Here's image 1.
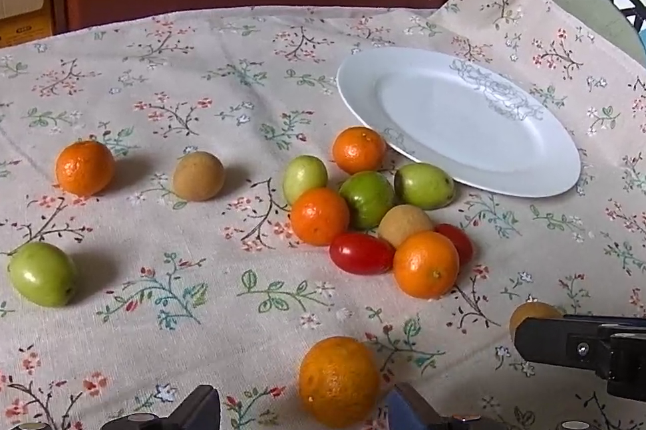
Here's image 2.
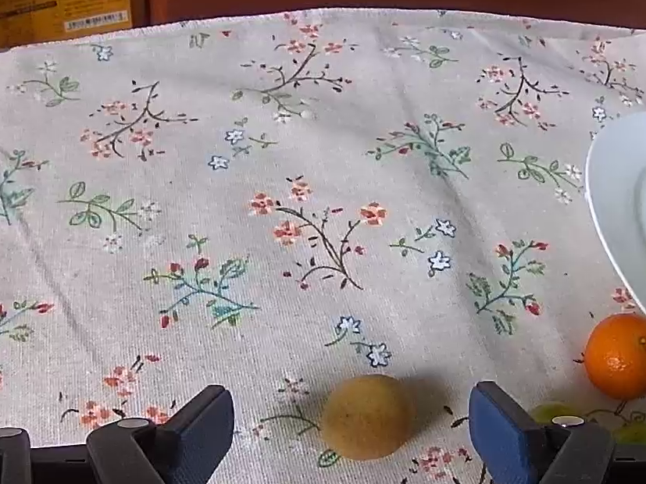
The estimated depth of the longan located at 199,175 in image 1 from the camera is 26 cm.
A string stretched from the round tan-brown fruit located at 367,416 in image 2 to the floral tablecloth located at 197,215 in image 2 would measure 11 cm.
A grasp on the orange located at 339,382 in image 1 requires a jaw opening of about 3 cm.
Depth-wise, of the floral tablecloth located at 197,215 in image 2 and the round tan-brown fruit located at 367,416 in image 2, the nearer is the round tan-brown fruit.
